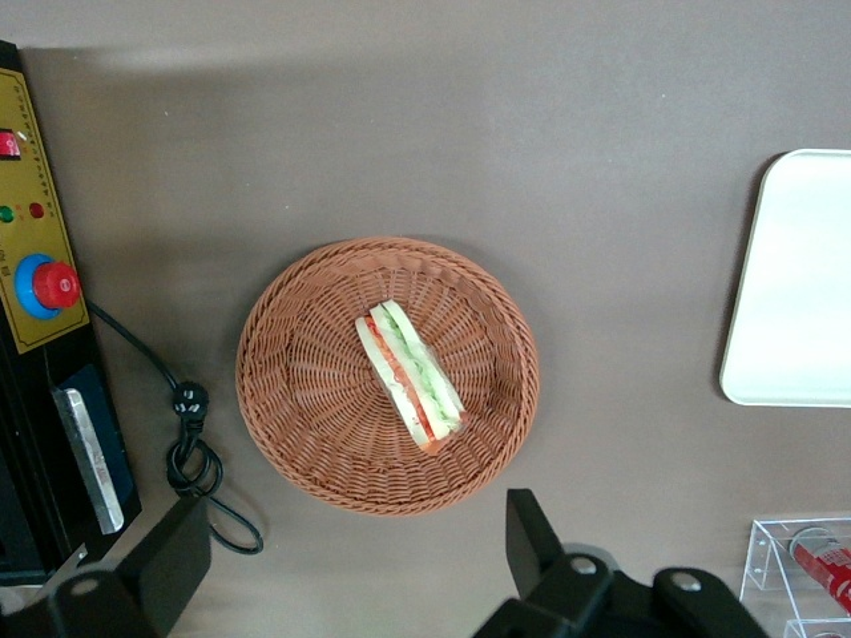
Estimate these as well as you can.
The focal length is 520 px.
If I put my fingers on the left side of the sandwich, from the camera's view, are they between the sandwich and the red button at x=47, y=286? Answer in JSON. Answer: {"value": "yes"}
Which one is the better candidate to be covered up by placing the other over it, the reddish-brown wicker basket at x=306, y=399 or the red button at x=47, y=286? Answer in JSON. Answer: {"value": "the red button"}
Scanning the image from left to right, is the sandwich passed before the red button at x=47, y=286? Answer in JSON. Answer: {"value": "no"}
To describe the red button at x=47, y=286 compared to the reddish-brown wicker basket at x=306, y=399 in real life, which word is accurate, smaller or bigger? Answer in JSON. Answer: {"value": "smaller"}
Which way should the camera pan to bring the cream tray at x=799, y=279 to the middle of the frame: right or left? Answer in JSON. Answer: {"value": "right"}
